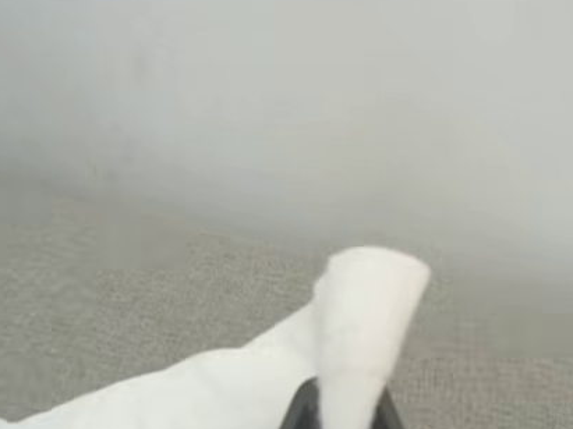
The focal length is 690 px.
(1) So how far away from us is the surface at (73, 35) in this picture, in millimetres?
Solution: The surface at (73, 35) is at a depth of 429 mm.
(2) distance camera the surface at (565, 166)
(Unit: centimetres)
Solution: The estimated depth of the surface at (565, 166) from the camera is 39.3 cm.
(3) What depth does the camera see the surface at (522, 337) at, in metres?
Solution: The camera is separated from the surface at (522, 337) by 0.295 m.
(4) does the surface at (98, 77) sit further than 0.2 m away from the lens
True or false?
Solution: True.
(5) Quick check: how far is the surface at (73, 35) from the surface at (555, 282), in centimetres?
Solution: From the surface at (73, 35) to the surface at (555, 282) it is 32.6 cm.
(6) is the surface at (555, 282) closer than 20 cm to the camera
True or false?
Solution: False.
